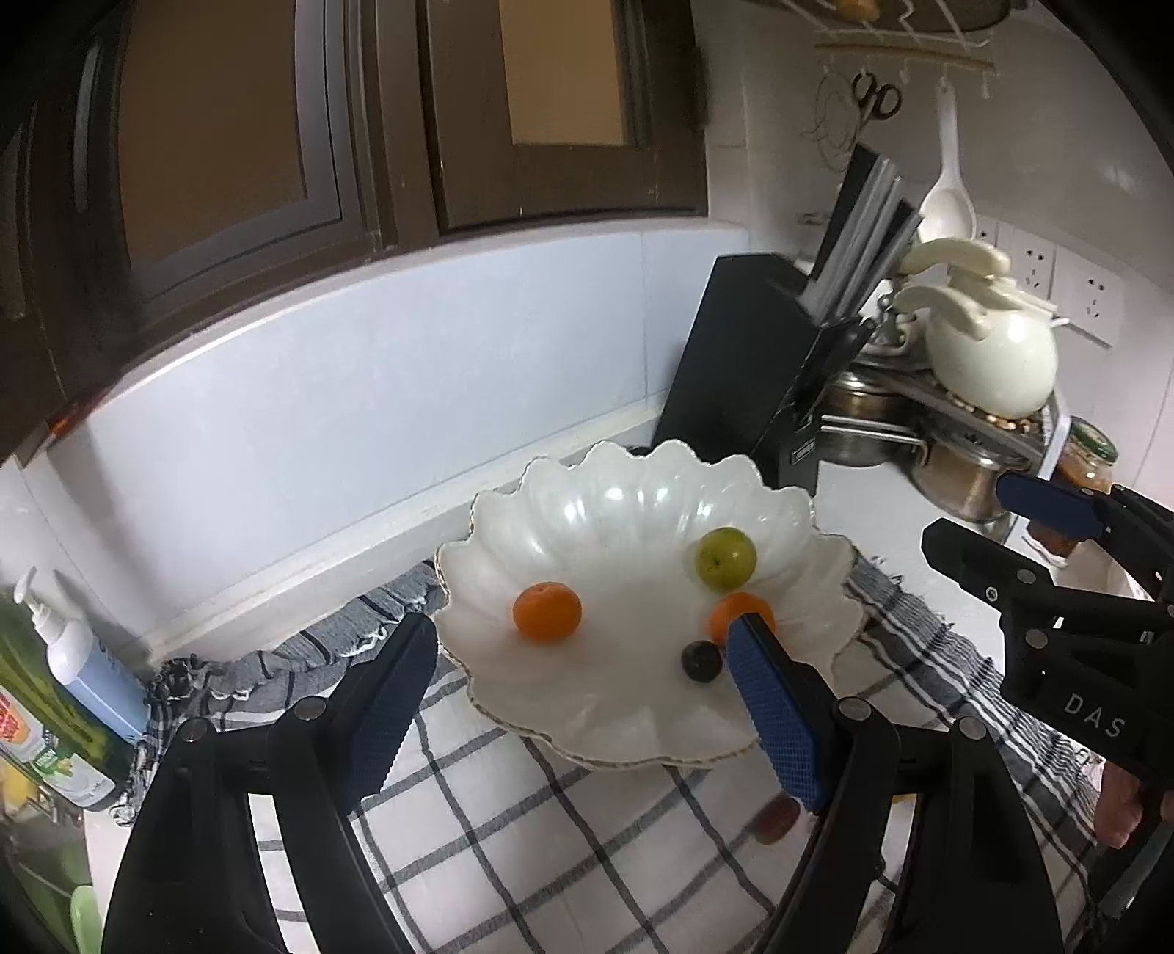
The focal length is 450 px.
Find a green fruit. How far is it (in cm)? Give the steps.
Pixel: (727, 558)
Edge pixels: (702, 581), (747, 536)
Span in pixels = √((747 - 702)² + (581 - 536)²) = 64 px
Physical span ≈ 4.7 cm
Distance = focal length · physical span / span in pixels = 450 · 4.7 / 64 = 33.0 cm
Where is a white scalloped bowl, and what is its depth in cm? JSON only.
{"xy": [613, 525], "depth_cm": 39.1}
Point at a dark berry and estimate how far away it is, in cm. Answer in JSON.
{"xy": [703, 664], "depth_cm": 26.5}
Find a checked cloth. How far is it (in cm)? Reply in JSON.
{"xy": [491, 842], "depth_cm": 20.2}
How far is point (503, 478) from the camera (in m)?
0.413
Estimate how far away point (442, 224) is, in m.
0.335
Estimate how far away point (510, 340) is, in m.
0.364
